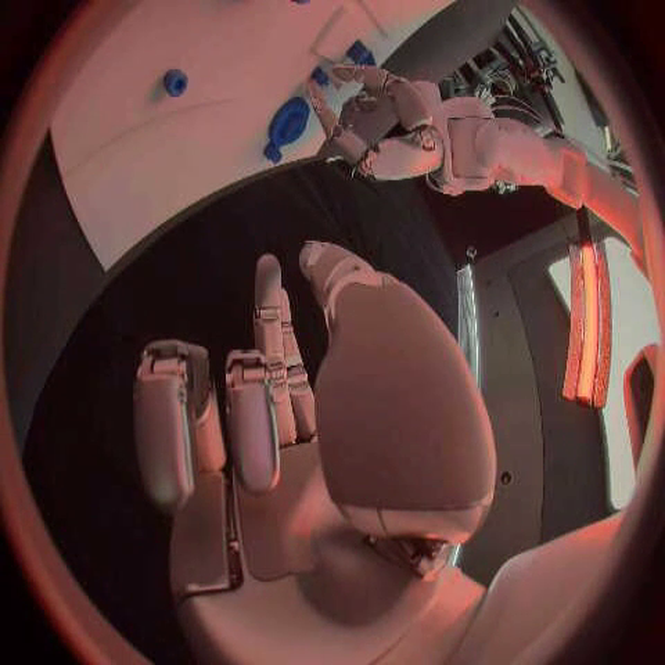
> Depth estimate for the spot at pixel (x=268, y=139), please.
7.5 in.
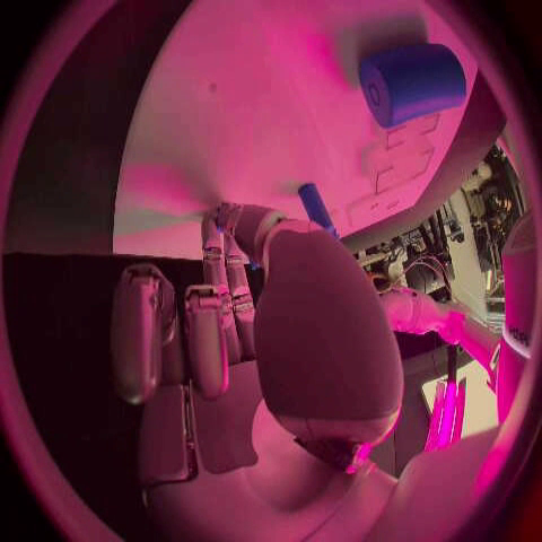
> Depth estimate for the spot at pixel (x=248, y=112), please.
2.6 in.
